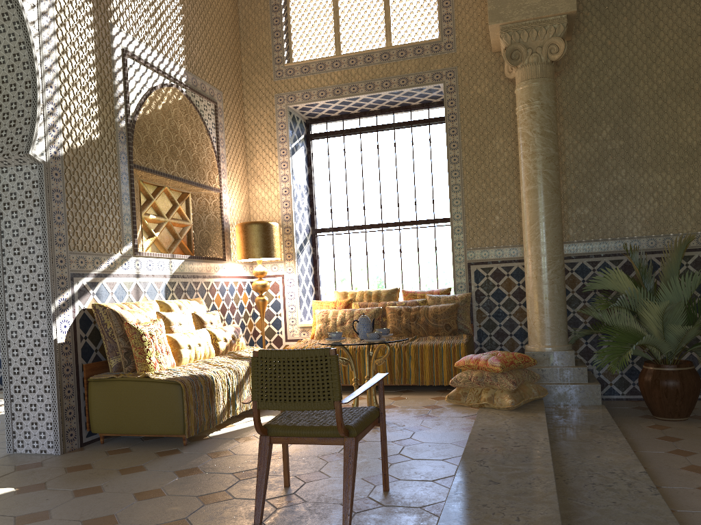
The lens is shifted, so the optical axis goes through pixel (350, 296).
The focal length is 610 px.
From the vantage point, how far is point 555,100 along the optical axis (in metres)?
8.98

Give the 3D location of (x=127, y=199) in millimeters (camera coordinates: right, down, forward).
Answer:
(-2847, -1242, 7744)

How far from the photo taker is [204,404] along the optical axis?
673cm

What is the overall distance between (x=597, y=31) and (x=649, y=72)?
1.03 m

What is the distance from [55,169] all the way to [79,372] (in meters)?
2.24

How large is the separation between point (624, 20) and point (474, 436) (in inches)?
281

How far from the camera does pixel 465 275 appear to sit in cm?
1012

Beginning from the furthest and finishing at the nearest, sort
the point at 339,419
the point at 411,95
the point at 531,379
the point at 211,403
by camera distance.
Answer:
the point at 411,95, the point at 531,379, the point at 211,403, the point at 339,419

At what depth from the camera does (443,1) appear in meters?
10.1

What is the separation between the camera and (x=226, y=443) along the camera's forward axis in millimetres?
6569

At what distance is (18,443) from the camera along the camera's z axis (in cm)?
656

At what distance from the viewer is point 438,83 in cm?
1017

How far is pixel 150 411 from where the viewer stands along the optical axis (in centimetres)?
651

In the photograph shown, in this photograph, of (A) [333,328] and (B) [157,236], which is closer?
(B) [157,236]

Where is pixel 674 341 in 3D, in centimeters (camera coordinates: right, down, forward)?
(409, 57, 765)

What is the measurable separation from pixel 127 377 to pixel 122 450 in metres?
0.78

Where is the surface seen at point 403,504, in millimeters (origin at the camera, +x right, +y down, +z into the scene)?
(386, 1520, 4413)

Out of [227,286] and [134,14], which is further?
[227,286]

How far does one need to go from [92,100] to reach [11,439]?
3.97 metres

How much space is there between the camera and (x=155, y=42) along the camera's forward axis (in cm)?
850

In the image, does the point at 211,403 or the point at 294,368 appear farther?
the point at 211,403

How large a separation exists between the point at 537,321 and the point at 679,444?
2652mm

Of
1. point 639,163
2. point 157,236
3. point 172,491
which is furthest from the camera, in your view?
point 639,163
